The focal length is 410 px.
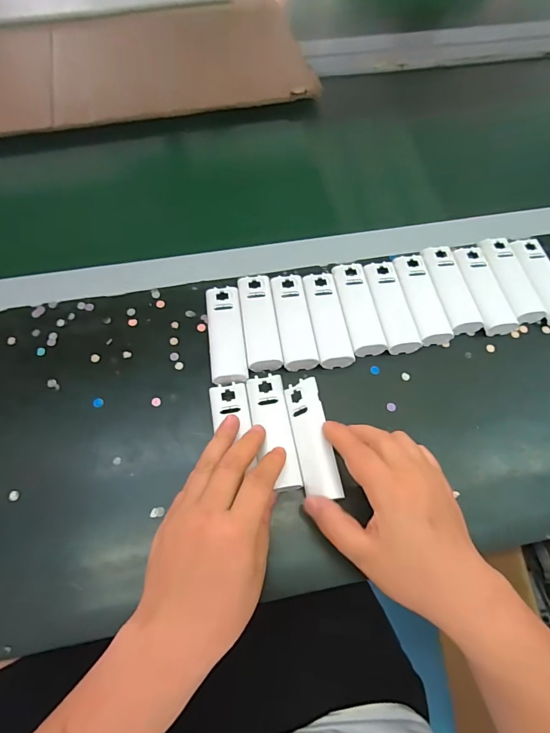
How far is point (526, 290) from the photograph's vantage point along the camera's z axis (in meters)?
0.417

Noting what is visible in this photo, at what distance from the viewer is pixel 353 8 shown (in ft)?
4.770

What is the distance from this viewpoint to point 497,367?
0.397 m

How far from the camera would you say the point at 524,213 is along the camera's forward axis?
462 millimetres

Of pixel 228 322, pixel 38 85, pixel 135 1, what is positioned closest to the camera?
pixel 228 322

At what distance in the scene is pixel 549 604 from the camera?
89.3cm

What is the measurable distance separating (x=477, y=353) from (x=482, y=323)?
3.1 cm

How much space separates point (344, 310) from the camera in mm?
405

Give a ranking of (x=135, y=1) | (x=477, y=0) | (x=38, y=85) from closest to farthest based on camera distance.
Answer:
(x=38, y=85), (x=135, y=1), (x=477, y=0)

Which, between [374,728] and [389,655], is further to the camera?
[389,655]

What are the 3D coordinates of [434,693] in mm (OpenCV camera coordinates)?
(193, 397, 492)

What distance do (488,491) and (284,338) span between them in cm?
22.2

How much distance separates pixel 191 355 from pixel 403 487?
0.224m

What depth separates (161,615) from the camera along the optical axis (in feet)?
0.849

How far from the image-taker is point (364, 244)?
454 millimetres

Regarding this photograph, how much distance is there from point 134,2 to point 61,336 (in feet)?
2.021

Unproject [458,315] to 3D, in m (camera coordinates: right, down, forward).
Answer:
(0.182, -0.051, 0.402)

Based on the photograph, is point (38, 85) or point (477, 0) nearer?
point (38, 85)

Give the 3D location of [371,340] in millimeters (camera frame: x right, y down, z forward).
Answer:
(92, -25, 388)

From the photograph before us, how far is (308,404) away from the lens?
34.8cm

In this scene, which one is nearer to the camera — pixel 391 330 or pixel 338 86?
pixel 391 330

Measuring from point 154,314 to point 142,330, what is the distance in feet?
0.069

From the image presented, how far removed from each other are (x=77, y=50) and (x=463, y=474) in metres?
0.783
